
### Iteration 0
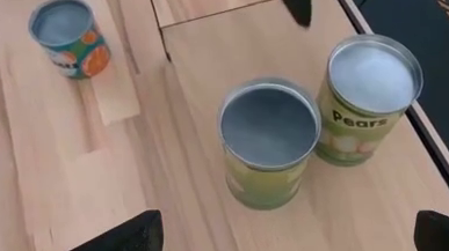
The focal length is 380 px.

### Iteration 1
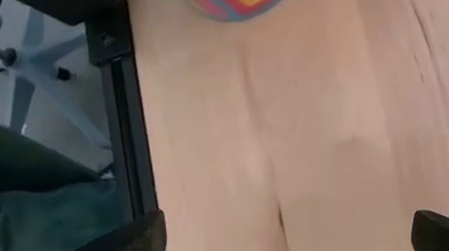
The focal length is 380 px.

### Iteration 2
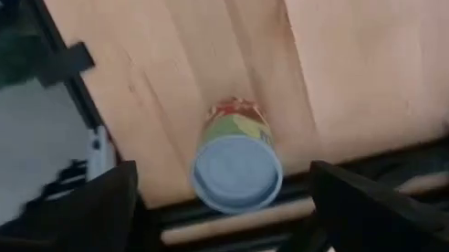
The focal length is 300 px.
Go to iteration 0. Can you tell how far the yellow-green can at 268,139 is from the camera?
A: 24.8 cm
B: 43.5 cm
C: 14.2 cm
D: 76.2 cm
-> A

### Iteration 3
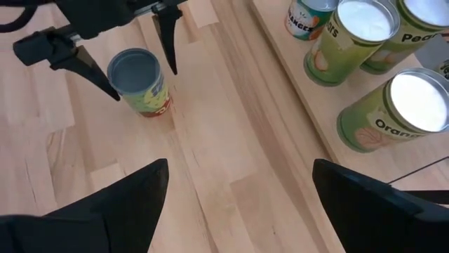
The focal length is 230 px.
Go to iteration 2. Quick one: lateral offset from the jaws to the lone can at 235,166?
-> Right by 1.7 cm.
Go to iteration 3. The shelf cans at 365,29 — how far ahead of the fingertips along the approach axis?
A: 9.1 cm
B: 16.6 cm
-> B
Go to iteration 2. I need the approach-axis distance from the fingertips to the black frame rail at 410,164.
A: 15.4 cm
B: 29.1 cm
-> A
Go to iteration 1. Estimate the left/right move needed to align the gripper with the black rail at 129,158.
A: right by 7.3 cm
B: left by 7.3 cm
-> B
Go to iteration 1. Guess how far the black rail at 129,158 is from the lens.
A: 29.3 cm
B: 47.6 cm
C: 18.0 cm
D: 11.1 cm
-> C
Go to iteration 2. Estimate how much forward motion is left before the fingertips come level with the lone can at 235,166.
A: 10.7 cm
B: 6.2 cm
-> A
